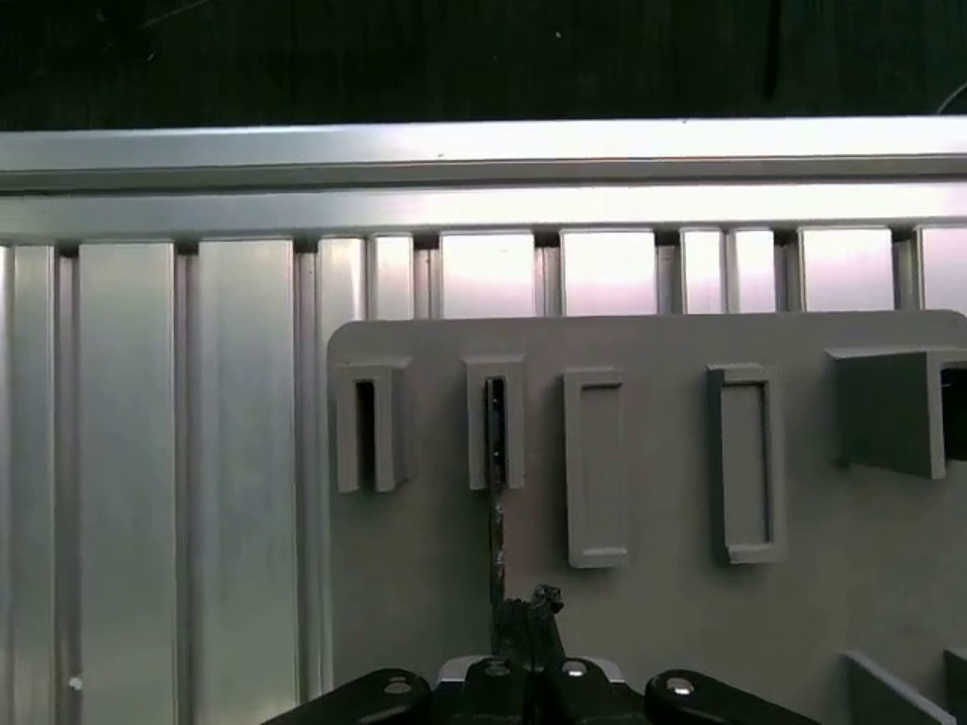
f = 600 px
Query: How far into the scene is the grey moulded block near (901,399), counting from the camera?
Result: 15.9 cm.
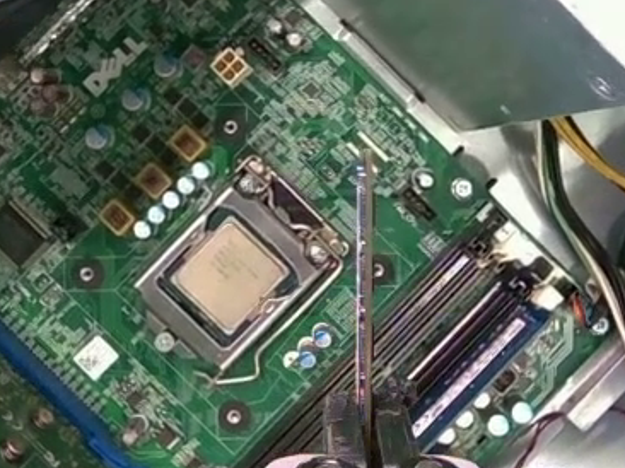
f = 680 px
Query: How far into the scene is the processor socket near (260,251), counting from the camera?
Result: 24.4 cm.
